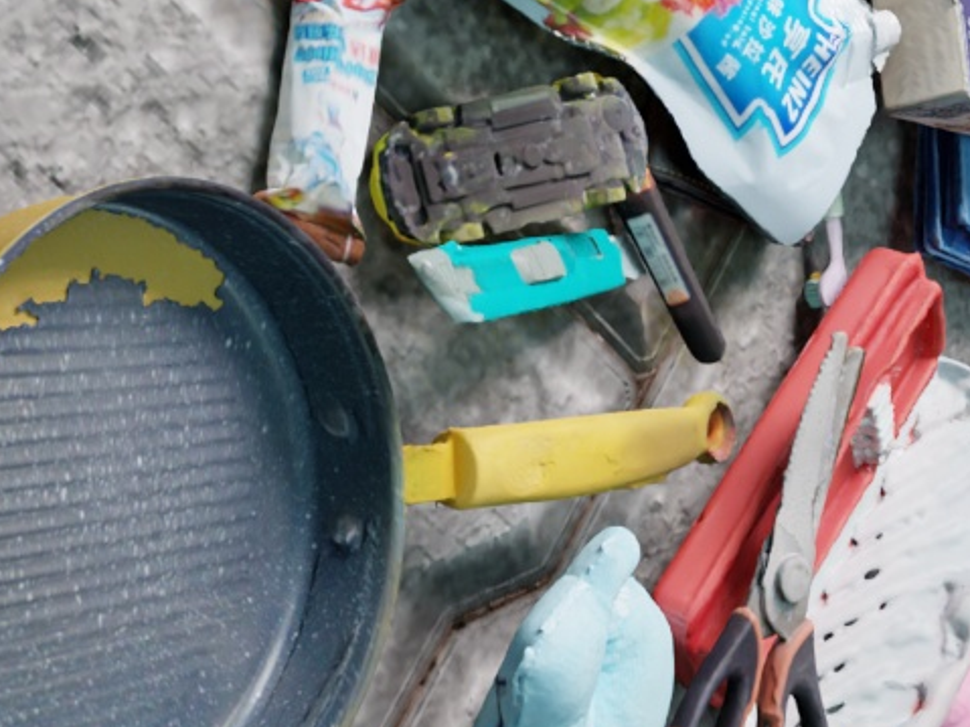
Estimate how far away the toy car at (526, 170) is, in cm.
65.6
